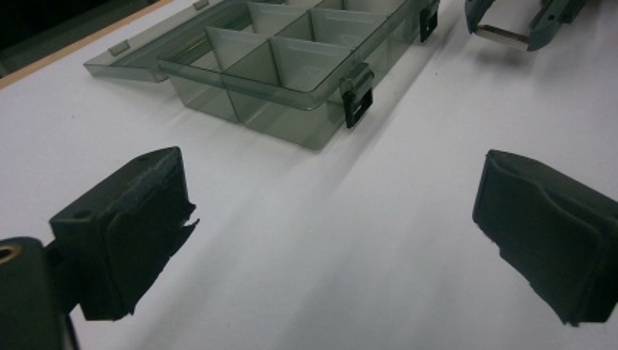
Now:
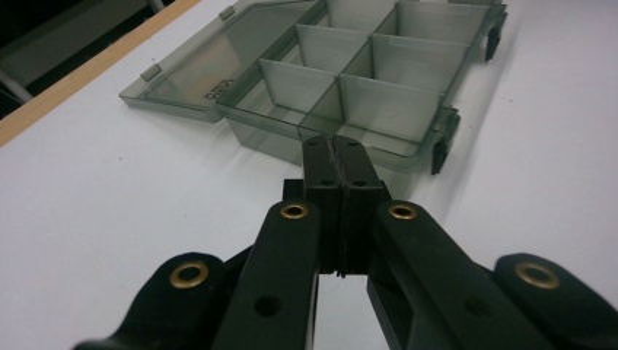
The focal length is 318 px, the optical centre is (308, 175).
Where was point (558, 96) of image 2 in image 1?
[480, 71]
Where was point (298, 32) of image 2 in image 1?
[249, 10]
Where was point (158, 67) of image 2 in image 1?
[126, 44]
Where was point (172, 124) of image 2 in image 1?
[128, 90]
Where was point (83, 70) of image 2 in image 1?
[63, 51]
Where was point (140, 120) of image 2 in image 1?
[100, 87]
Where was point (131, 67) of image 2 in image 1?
[104, 46]
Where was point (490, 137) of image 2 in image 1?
[411, 102]
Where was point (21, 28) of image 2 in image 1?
[29, 31]
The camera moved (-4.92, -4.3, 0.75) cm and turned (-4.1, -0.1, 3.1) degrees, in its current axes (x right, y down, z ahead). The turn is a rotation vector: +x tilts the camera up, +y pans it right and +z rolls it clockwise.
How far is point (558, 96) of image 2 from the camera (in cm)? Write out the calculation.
Match in image 1: (480, 71)
Lens distortion: small
Corrected for the turn = (480, 71) rotated by (4.1, 0.1, -3.1) degrees = (479, 36)
Parallax in x = 479 - 558 = -79 px
Pixels from centre = 479 - 308 = 171 px
Depth = (focal length × move right - pixels from centre × move ahead) / parallax = (318 × (-4.92) - 171 × 0.75) / (-79) = (-1564.56 - 128.25) / (-79) = -1692.81 / (-79) = 21.4 cm
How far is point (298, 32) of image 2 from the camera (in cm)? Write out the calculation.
Match in image 1: (249, 10)
Lens distortion: small
Corrected for the turn = (249, 10) rotated by (4.1, 0.1, -3.1) degrees = (237, -16)
Parallax in x = 237 - 298 = -61 px
Pixels from centre = 237 - 308 = -71 px
Depth = (focal length × move right - pixels from centre × move ahead) / parallax = (318 × (-4.92) - (-71) × 0.75) / (-61) = (-1564.56 - (-53.25)) / (-61) = -1511.31 / (-61) = 24.8 cm
